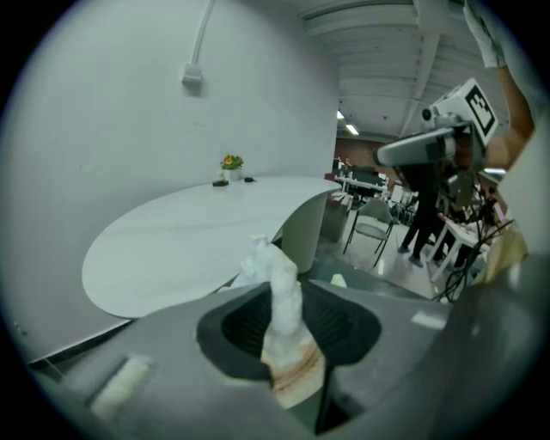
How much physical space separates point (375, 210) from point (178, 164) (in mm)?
1845

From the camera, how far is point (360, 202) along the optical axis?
116.06 inches

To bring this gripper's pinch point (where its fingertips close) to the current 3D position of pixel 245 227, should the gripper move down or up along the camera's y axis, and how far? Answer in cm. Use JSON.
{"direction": "up", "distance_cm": 3.2}

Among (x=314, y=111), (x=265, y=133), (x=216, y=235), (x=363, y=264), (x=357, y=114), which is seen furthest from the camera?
(x=357, y=114)

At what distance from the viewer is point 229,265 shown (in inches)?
6.60

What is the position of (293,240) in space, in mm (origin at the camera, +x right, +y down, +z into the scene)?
(95, 157, 868)

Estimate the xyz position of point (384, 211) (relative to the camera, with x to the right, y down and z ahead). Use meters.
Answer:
(1.234, -0.062, 1.279)

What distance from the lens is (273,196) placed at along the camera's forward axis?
1.505 feet

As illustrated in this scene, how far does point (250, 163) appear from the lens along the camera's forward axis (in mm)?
764

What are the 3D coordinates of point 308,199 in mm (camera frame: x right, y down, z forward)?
(104, -62, 449)

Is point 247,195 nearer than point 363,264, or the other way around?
point 247,195

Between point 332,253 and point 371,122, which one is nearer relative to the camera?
point 332,253

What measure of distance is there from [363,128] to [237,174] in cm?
493.6

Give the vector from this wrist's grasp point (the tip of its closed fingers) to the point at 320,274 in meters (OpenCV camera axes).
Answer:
(0.372, 0.485, 1.015)

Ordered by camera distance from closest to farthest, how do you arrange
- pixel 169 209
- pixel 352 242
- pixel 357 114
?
pixel 169 209 → pixel 352 242 → pixel 357 114

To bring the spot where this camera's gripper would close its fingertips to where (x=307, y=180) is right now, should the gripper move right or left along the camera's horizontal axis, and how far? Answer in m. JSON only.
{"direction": "right", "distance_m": 0.167}

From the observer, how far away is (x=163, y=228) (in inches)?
9.16

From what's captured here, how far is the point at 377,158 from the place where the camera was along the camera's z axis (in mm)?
124

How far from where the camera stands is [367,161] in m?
3.897

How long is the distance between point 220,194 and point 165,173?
293mm

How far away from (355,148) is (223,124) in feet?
16.330

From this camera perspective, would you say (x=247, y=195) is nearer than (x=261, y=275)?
No

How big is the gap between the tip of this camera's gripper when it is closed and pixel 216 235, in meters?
0.177

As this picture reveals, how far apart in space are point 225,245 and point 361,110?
4027mm

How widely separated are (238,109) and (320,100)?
106.9cm

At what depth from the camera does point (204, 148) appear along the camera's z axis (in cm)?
53.5

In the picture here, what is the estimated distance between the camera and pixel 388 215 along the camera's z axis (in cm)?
123.8
